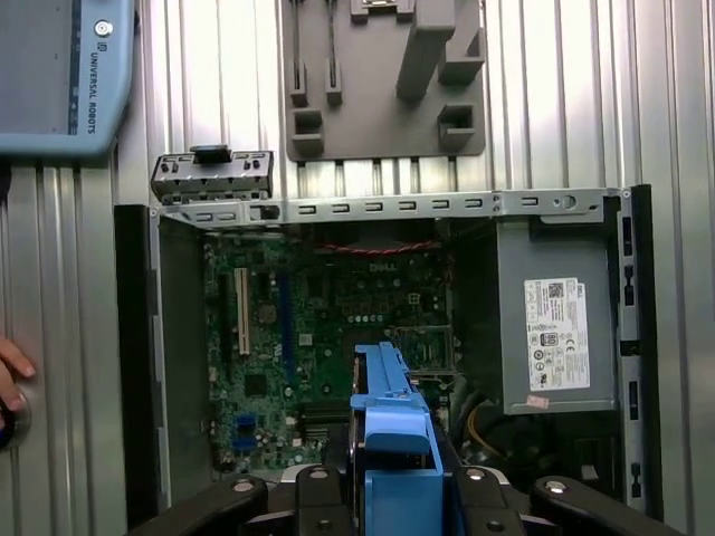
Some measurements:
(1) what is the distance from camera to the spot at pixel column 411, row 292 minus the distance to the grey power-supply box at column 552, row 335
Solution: The gap is 14.1 centimetres.
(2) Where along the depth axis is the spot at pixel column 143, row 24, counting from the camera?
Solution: I'd say 46.7 centimetres.
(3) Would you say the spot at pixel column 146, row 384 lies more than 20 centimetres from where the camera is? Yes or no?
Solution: Yes.
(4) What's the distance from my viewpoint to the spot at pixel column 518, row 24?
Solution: Somewhere near 47.0 centimetres.
